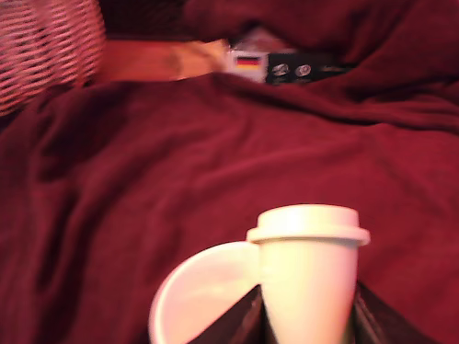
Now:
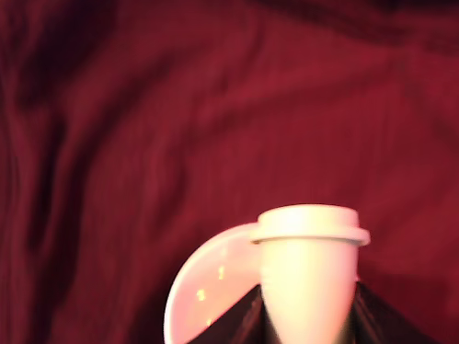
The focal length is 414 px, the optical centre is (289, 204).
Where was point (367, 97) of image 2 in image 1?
[343, 165]
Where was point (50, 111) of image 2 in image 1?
[66, 182]
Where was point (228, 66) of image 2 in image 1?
[221, 145]
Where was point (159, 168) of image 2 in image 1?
[158, 226]
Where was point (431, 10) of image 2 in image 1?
[395, 97]
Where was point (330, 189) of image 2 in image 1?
hidden
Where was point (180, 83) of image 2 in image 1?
[180, 159]
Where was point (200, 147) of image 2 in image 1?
[195, 208]
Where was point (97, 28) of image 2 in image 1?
[111, 120]
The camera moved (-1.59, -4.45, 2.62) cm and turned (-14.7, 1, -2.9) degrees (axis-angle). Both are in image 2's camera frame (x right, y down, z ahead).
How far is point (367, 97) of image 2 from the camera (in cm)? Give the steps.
Same point in image 1: (343, 165)
Lens distortion: small
Without the rotation = (343, 165) rotated by (14.7, -1, 2.9) degrees = (343, 56)
Shift in y = 56 - 97 = -41 px
Pixels from centre = 56 - 204 = -148 px
Depth = (focal length × move down - pixels from centre × move ahead) / shift = (414 × (-4.45) - (-148) × 2.62) / (-41) = (-1842.3 - (-387.76)) / (-41) = -1454.54 / (-41) = 35.5 cm
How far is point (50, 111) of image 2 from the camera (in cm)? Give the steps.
Same point in image 1: (66, 182)
Lens distortion: small
Without the rotation = (66, 182) rotated by (14.7, -1, 2.9) degrees = (49, 58)
Shift in y = 58 - 111 = -53 px
Pixels from centre = 58 - 204 = -146 px
Depth = (focal length × move down - pixels from centre × move ahead) / shift = (414 × (-4.45) - (-146) × 2.62) / (-53) = (-1842.3 - (-382.52)) / (-53) = -1459.78 / (-53) = 27.5 cm
